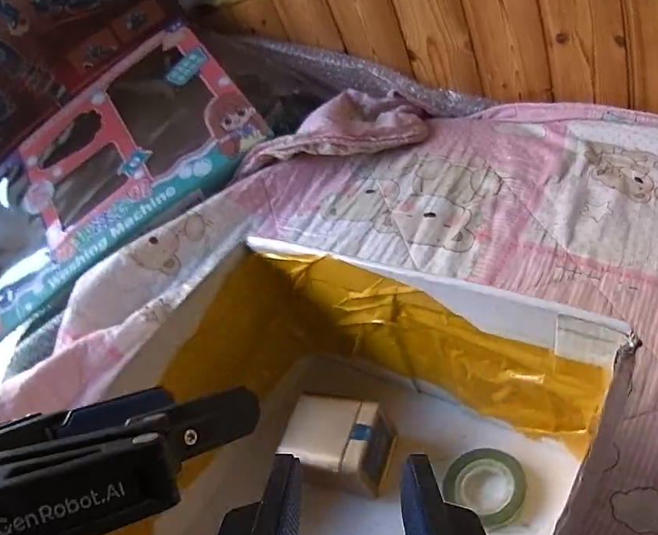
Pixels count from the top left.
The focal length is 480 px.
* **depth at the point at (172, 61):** 24.7 inches.
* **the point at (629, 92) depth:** 16.9 inches.
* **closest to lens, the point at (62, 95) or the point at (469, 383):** The point at (469, 383).
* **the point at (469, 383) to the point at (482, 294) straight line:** 3.2 inches.
